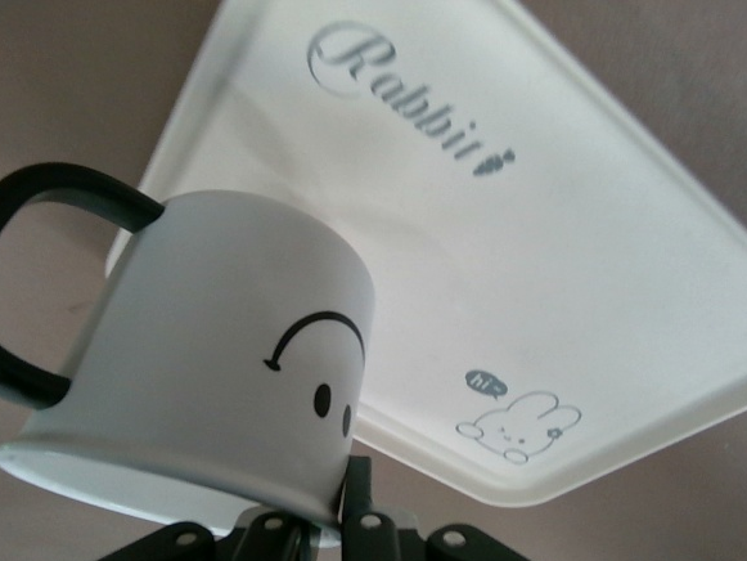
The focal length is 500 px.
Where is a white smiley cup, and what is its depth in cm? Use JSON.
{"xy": [199, 404], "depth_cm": 10.4}
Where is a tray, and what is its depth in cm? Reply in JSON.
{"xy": [574, 303], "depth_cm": 24.1}
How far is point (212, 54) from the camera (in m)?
0.181
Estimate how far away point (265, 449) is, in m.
0.106
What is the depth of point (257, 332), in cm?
12.0
